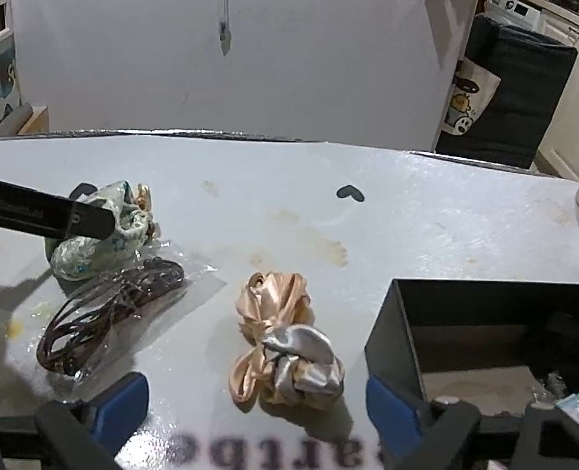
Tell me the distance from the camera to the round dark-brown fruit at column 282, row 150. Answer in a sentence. I can't answer that: there isn't a round dark-brown fruit in the photo.
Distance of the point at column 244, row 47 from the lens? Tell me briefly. Depth: 99.5 cm.
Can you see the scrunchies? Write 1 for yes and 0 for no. 1
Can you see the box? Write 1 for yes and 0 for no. 1
